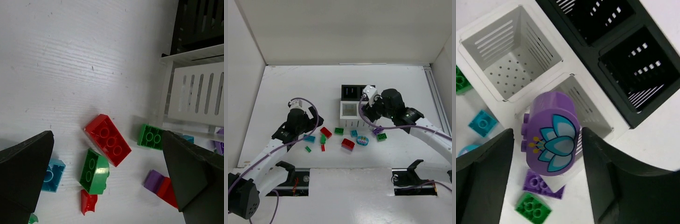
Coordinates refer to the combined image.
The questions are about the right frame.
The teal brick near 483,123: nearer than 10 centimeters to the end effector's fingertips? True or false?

False.

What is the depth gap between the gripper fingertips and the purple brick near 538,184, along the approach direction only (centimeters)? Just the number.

2

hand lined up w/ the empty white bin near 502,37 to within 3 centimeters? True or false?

False.

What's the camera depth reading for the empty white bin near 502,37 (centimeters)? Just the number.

24

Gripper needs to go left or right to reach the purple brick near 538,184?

left

